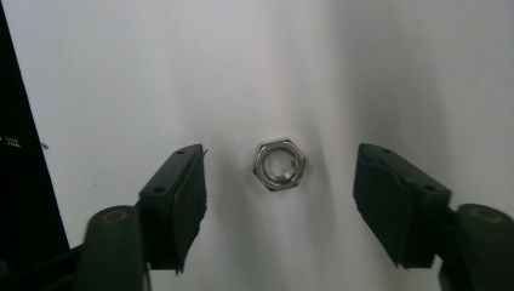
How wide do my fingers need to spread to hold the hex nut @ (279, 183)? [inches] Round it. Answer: 1
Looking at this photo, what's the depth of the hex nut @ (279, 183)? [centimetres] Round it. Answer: 12
